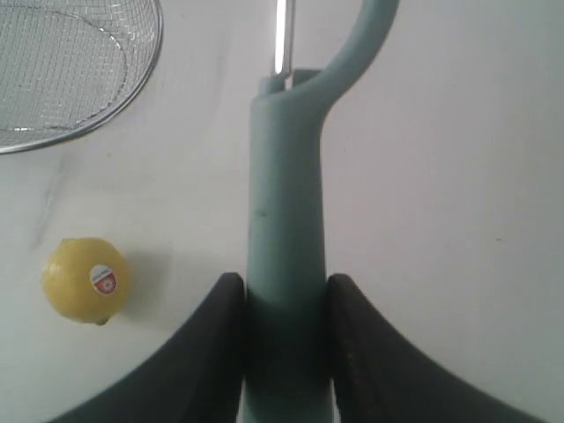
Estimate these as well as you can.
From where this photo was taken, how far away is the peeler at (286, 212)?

Around 4.2 inches

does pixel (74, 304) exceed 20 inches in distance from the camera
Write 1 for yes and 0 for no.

0

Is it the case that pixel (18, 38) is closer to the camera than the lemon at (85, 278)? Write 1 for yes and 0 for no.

0

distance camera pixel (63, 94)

Around 15.7 inches

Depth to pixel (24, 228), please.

Around 14.5 inches

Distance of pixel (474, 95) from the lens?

Around 15.9 inches

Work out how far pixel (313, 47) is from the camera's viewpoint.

Around 16.3 inches

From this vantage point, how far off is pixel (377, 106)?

Around 15.7 inches

